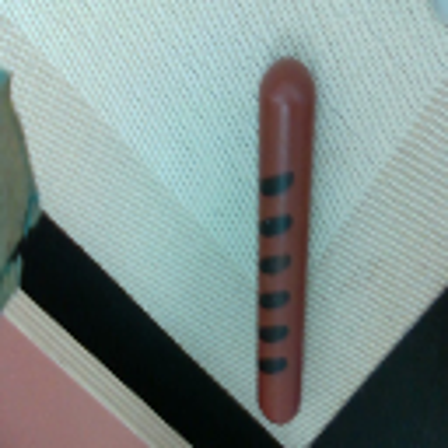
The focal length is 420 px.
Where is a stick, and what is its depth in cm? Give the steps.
Location: (285, 246)
Edge pixels: (260, 241), (306, 241)
Span in pixels = 306 - 260 = 46 px
Physical span ≈ 1.6 cm
Depth = focal length × physical span / span in pixels = 420 × 1.6 / 46 = 14.6 cm
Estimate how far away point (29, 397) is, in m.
0.18
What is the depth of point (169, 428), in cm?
18.7
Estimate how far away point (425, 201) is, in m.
0.16
